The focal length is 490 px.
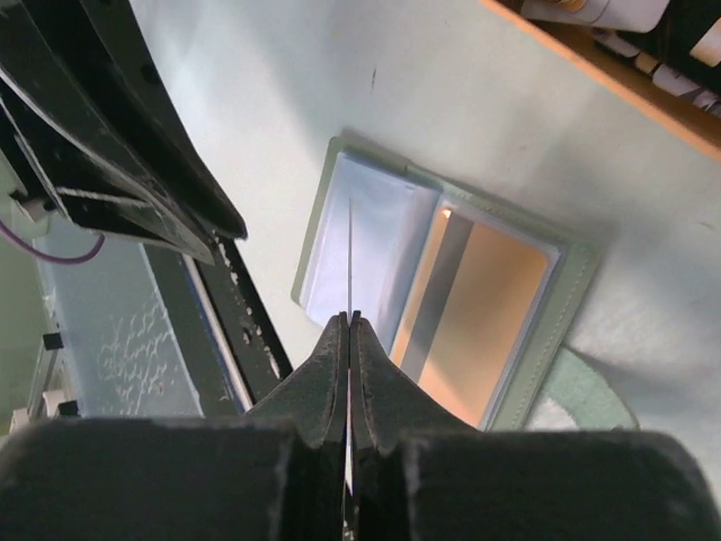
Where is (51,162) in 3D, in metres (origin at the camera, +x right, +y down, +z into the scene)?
(-0.135, -0.047, 0.208)

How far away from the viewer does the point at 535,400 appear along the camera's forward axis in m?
0.194

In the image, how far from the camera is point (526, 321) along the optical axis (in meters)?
0.190

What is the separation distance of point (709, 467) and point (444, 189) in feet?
0.465

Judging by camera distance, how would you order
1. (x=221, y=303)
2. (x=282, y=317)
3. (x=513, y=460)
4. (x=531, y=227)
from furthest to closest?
1. (x=221, y=303)
2. (x=282, y=317)
3. (x=531, y=227)
4. (x=513, y=460)

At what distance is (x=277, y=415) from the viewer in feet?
0.249

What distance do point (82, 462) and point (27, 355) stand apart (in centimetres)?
185.4

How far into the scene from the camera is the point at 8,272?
129.1cm

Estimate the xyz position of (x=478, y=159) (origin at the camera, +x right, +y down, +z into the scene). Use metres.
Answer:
(0.051, -0.048, 0.212)

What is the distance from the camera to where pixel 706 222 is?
0.154 metres

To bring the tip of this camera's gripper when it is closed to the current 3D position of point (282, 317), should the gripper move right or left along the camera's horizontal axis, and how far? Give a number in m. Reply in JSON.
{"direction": "left", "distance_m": 0.049}

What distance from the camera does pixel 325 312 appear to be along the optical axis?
0.275 m

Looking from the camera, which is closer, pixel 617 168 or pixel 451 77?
pixel 617 168

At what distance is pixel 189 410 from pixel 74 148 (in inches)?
11.18

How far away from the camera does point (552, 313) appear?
7.24 inches

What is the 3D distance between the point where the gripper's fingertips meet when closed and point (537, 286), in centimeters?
8.1

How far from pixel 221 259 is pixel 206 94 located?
0.133 meters

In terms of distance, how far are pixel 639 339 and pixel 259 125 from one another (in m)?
0.264

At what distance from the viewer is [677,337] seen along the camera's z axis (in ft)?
0.531

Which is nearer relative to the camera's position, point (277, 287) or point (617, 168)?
point (617, 168)

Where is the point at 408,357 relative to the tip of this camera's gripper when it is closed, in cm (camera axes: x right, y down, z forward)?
(2.6, 2.5, 8.6)

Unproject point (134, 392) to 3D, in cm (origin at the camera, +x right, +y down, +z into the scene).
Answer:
(-25.0, 13.5, 53.2)

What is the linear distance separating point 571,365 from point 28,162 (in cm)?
24.7

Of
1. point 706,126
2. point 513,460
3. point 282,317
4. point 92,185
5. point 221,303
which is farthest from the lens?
point 221,303

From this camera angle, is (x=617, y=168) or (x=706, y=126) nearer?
(x=706, y=126)

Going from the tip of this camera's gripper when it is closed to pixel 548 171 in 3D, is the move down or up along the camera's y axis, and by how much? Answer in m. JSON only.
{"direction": "up", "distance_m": 0.056}

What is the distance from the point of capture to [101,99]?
0.667 ft
